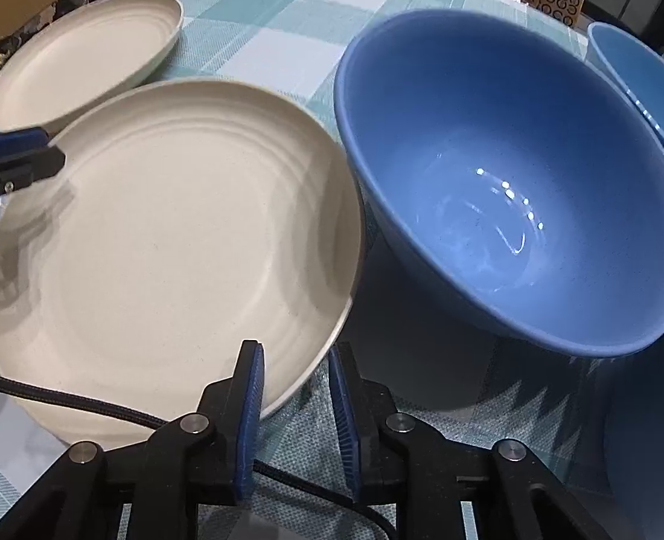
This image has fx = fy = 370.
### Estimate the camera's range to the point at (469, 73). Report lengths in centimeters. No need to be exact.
17 cm.

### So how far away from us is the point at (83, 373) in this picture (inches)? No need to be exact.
It's roughly 5 in from the lens.

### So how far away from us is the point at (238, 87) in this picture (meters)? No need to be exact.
0.19 m, roughly.

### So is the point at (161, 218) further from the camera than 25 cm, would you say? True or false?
false

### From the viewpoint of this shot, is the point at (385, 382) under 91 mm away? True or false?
false

